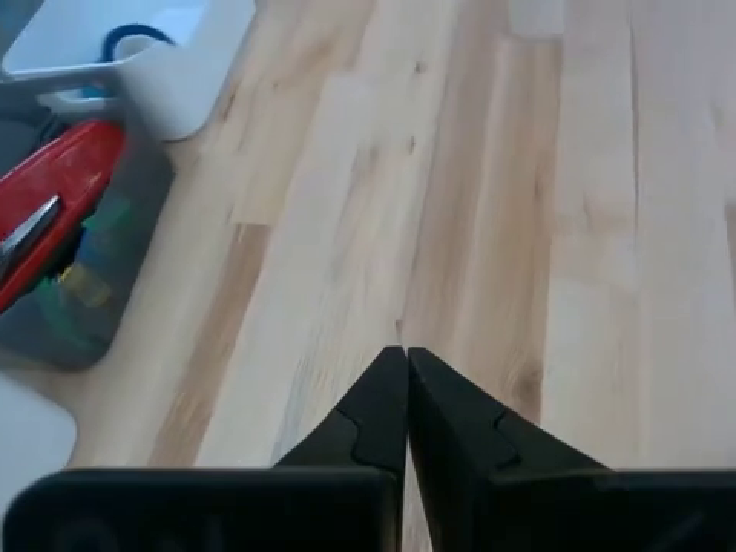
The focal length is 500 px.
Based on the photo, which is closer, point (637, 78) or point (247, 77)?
point (637, 78)

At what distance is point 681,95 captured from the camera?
312 millimetres

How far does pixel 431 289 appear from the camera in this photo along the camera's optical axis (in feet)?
0.943

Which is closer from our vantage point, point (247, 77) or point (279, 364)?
point (279, 364)

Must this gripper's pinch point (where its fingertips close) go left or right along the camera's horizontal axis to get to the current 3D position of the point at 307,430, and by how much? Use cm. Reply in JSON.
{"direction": "left", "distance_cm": 4.1}

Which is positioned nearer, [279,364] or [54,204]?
[279,364]

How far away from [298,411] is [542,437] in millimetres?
219

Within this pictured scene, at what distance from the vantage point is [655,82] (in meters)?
0.322

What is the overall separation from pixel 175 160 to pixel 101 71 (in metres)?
0.080

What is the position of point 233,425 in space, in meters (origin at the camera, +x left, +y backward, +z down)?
(0.075, -0.274, 0.083)

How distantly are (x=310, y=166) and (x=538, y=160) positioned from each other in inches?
6.08

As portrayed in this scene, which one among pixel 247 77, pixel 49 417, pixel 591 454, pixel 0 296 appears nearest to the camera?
pixel 591 454

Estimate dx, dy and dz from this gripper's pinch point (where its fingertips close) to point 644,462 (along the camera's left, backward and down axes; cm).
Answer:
(-11.5, -11.2, 6.3)

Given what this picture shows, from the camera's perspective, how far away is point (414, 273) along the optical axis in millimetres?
295

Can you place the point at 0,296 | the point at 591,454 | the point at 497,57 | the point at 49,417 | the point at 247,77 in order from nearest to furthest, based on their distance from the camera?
the point at 591,454
the point at 49,417
the point at 0,296
the point at 497,57
the point at 247,77

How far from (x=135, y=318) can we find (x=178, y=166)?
5.12 inches

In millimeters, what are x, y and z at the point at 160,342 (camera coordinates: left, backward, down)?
(132, -312, 42)

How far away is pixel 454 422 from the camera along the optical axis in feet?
0.232

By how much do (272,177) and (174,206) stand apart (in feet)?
0.257

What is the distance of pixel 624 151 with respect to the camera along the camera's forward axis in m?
0.302

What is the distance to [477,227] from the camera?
0.983 feet

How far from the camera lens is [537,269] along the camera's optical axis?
0.278m

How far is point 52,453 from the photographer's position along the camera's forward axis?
0.274m

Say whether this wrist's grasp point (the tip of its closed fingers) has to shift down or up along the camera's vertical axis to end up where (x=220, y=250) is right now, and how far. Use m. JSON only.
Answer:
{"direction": "up", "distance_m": 0.037}

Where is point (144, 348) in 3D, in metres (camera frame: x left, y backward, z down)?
(0.142, -0.312, 0.046)

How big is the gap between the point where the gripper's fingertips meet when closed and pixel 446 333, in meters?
0.166

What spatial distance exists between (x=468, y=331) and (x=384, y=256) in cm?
7.1
